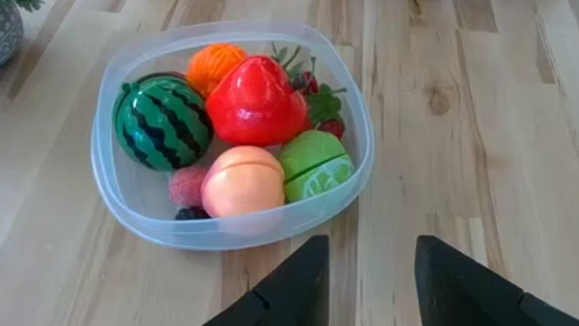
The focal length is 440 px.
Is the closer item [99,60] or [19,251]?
[19,251]

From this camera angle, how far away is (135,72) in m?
0.375

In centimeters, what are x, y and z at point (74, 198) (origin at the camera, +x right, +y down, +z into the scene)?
(-14.1, 2.4, 30.8)

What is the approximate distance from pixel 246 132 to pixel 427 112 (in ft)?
0.517

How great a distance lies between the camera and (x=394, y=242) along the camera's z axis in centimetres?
28.5

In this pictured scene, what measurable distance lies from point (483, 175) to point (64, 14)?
380 millimetres

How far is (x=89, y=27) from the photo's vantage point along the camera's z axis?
0.404 m

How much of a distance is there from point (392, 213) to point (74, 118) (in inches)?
9.60

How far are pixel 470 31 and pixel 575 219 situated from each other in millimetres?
204

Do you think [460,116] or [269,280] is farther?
[460,116]

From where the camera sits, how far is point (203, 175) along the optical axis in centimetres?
29.5

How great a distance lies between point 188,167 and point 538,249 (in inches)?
9.62

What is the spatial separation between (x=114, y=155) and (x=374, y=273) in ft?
0.647

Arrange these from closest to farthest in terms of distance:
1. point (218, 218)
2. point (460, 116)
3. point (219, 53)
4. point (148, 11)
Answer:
point (218, 218) → point (219, 53) → point (460, 116) → point (148, 11)

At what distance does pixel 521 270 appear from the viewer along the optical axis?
27.2 centimetres

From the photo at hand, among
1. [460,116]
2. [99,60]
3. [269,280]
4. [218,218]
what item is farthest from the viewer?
[99,60]

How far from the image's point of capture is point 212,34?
38.7cm

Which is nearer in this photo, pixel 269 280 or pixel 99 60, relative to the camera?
pixel 269 280

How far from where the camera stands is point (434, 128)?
1.118 ft

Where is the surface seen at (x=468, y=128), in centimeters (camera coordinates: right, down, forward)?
(14.4, -2.8, 34.1)

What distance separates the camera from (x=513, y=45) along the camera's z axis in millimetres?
397

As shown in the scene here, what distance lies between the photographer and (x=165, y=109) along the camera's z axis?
0.282 metres

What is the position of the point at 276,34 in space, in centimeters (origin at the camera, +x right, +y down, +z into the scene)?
(-1.0, -10.7, 37.7)
